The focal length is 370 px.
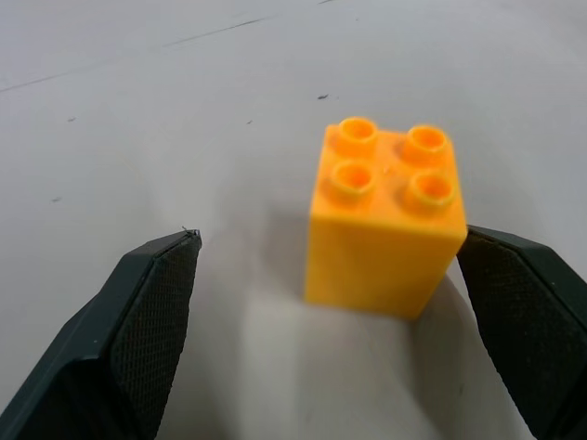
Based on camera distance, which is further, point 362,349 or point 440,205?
point 362,349

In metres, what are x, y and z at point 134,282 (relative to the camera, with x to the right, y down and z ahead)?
(-0.028, 0.011, 0.065)

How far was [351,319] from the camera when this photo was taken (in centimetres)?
9.8

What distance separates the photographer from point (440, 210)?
0.072m

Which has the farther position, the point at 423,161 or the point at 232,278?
the point at 232,278

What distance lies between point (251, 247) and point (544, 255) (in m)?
0.073

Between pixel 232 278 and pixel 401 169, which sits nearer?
pixel 401 169

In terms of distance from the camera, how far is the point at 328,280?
87 millimetres

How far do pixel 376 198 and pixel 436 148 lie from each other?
18 millimetres

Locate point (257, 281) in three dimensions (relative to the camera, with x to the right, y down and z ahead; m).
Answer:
(-0.010, 0.017, 0.103)

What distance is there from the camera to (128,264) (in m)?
0.071

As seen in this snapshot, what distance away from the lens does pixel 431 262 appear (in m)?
0.080

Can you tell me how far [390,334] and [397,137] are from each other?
51 mm

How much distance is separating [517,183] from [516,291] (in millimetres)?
66

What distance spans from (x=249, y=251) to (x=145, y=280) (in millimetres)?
44

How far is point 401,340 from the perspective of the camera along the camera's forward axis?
0.094 metres

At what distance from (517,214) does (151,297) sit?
0.109 m

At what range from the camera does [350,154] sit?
8.2 centimetres

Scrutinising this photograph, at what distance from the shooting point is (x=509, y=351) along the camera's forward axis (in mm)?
73

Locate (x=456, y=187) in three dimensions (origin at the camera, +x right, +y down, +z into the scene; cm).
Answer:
(3.4, -0.7, 7.6)

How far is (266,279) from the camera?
0.104 metres
